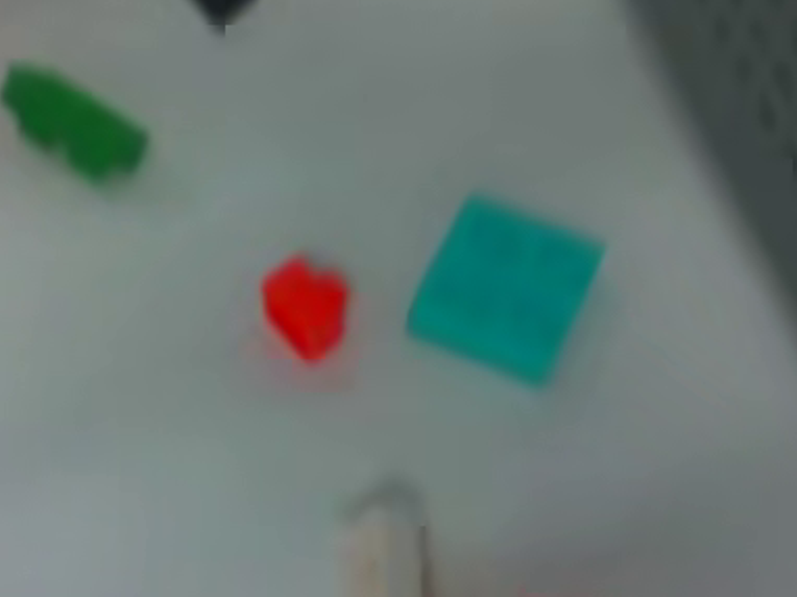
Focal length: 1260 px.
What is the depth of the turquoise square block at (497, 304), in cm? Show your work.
Physical span ~ 3.3 cm
Opposite edges: (476, 359), (532, 217)
Span in pixels = sqrt((532 - 476)**2 + (359 - 217)**2) = 153 px
Distance from the camera = focal length * physical span / span in pixels = 1260 * 3.3 / 153 = 27.2 cm
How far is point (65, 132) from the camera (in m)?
0.29
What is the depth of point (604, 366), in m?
0.27
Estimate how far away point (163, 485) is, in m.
0.27
